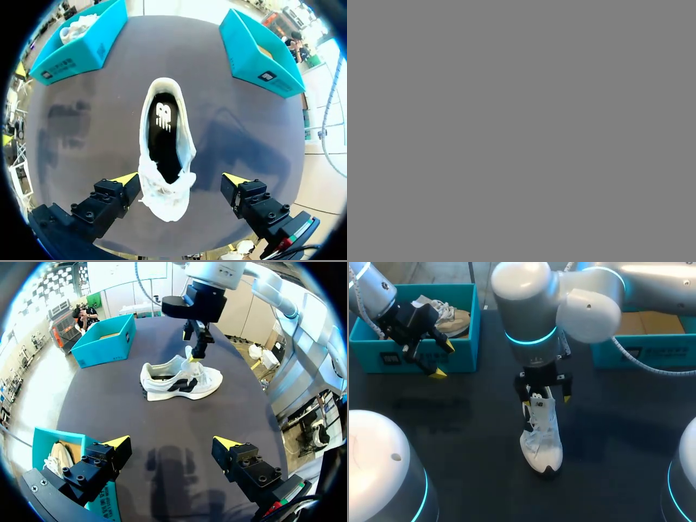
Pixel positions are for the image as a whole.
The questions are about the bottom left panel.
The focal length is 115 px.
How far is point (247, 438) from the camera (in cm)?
30.9
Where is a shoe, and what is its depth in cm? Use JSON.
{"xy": [181, 378], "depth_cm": 33.6}
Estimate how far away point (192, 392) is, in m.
0.37
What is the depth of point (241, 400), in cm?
39.4
